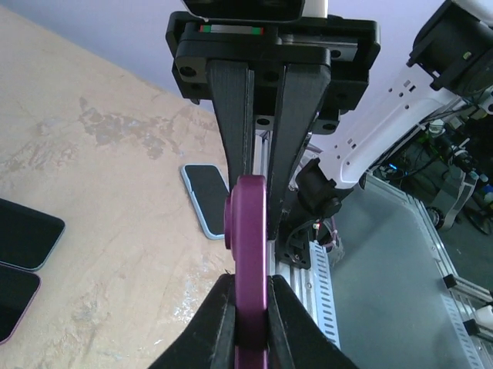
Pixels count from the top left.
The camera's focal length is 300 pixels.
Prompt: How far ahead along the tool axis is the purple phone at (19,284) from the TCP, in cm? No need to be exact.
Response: That'd be 16 cm.

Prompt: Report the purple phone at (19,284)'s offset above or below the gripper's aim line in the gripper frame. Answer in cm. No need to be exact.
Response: Shift 15 cm down.

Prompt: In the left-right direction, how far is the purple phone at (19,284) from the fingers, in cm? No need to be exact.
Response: 24 cm to the left, approximately.

